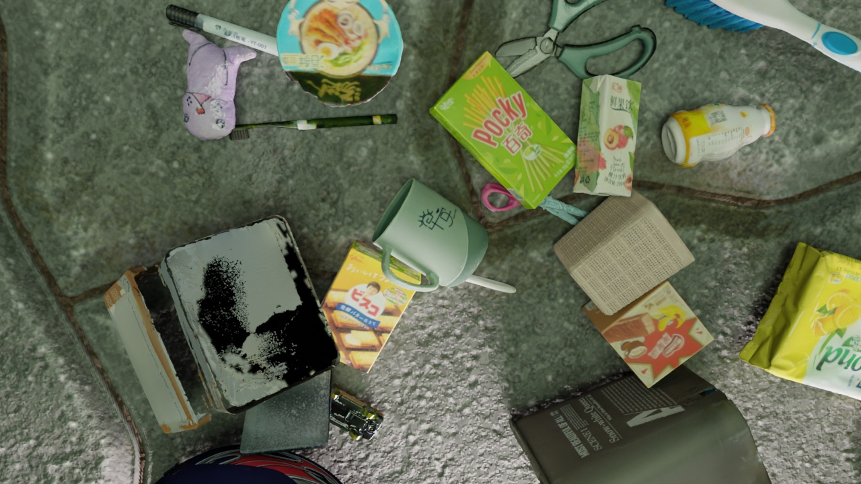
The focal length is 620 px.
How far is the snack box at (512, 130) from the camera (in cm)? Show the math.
Edges: (456, 80), (558, 182)
True size ≈ 15.6 cm
Apparent size = √((558 - 456)² + (182 - 80)²) = 144 px
Depth = focal length × true size / apparent size = 620 × 15.6 / 144 = 67.2 cm
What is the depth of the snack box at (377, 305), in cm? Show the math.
Edges: (395, 259), (340, 361)
True size ≈ 13.4 cm
Apparent size = √((395 - 340)² + (361 - 259)²) = 116 px
Depth = focal length × true size / apparent size = 620 × 13.4 / 116 = 71.6 cm
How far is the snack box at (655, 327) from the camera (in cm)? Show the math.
Edges: (589, 301), (654, 384)
True size ≈ 12.2 cm
Apparent size = √((654 - 589)² + (384 - 301)²) = 105 px
Depth = focal length × true size / apparent size = 620 × 12.2 / 105 = 72.0 cm
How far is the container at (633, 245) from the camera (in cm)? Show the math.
Edges: (576, 283), (665, 217)
True size ≈ 12.2 cm
Apparent size = √((665 - 576)² + (283 - 217)²) = 111 px
Depth = focal length × true size / apparent size = 620 × 12.2 / 111 = 68.1 cm
